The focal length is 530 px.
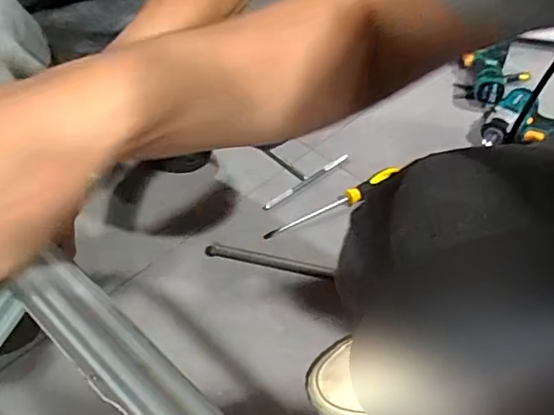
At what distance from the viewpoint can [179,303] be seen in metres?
0.707

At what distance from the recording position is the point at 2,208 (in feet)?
0.537

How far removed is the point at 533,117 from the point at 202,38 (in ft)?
2.659

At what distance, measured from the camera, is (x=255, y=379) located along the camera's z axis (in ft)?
2.142

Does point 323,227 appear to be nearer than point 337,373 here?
No

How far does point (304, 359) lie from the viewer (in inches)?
26.45

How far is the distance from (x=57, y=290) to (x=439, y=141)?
812 millimetres

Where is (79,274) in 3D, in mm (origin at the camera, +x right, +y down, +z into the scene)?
(-113, 38, 304)

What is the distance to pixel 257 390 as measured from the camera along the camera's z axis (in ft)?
2.103

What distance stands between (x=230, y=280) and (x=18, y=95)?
0.569m

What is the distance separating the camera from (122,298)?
0.704 meters

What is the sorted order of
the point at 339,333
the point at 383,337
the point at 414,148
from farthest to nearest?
the point at 414,148
the point at 339,333
the point at 383,337

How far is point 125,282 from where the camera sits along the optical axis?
0.722 metres

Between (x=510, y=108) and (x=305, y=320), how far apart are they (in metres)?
0.511

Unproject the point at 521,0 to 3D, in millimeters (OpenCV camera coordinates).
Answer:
(113, -96, 246)

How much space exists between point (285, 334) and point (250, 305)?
0.062 metres

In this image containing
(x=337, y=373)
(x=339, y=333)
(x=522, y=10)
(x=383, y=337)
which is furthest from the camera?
(x=339, y=333)

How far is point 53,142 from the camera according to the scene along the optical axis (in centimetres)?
17.5

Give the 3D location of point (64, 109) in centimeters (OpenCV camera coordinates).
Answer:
(-7.3, -3.4, 18.2)

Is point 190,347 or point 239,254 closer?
point 190,347

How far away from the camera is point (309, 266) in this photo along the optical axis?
75.4 centimetres

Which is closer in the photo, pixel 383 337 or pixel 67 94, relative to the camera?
pixel 67 94

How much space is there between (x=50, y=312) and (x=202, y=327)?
17.63 inches
